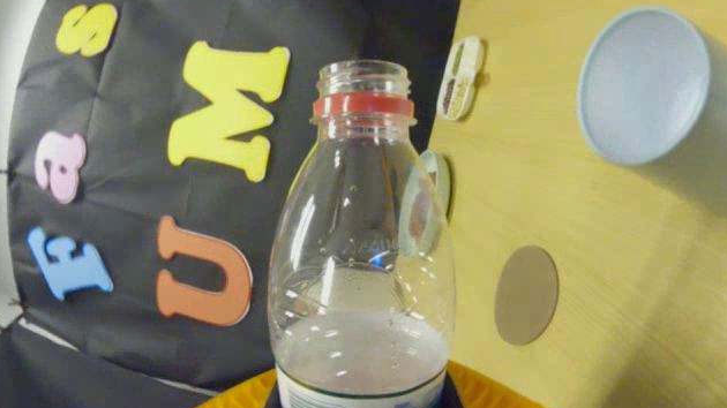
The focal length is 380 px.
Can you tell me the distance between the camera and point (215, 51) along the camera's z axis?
0.82m

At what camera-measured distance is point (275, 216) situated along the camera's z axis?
34.60 inches

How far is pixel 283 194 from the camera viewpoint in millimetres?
870

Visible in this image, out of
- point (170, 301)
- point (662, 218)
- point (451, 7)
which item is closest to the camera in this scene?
point (662, 218)

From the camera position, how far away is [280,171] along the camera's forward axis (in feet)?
2.83

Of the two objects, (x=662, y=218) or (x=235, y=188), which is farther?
(x=235, y=188)

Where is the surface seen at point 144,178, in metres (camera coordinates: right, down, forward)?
(-0.591, -0.086, 0.904)

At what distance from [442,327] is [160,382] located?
1.16 m

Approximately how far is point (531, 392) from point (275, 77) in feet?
2.78

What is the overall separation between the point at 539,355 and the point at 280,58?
0.84 meters

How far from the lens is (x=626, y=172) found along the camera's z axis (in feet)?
0.84

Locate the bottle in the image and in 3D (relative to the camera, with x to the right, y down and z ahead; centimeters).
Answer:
(361, 285), at (0.0, 2.5, 9.8)

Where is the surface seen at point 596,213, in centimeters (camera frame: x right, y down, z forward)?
(20.2, 0.8, 28.5)

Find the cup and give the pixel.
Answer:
(686, 111)

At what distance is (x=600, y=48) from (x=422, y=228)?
186 mm

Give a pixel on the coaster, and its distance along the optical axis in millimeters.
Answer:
[525,295], 352 millimeters

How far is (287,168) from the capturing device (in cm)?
86.0

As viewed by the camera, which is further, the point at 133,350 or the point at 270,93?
the point at 133,350

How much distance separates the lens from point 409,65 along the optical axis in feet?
2.66

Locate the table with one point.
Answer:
(681,329)

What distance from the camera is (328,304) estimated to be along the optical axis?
0.323 feet
